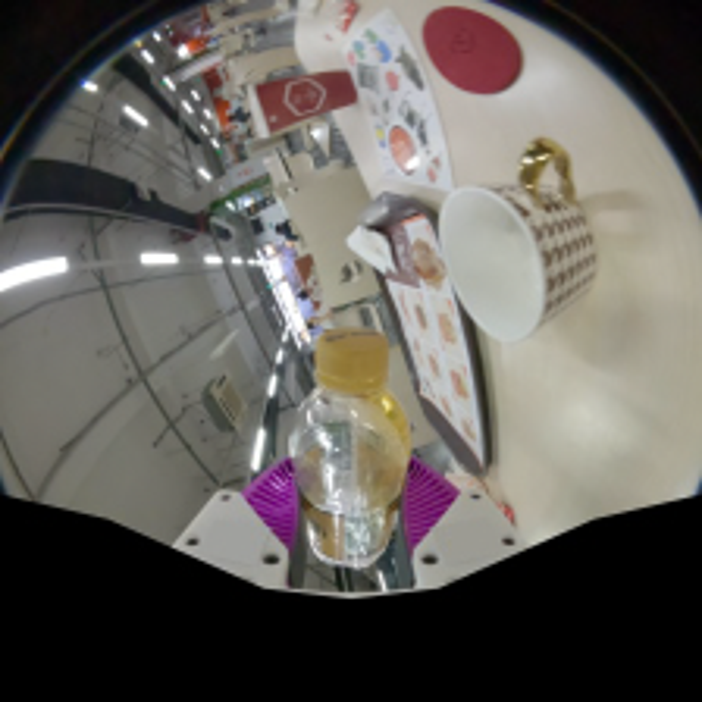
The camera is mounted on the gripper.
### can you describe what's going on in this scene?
a gripper with purple fingers is holding a clear bottle with a yellowish cap next to a pale table. on the table there's a patterned mug, a round red mat and some printed items with pictures on them. the background looks like a big indoor space with rows of bright lights on the ceiling.

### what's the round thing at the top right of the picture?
a dark red coaster or mat

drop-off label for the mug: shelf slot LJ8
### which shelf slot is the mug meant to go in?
slot LJ8

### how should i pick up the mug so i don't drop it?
hold it by the handle

### Compared with the grey ceiling at <126, 346>, is the surface at <252, 214> farther from the camera? Yes or no?
Yes

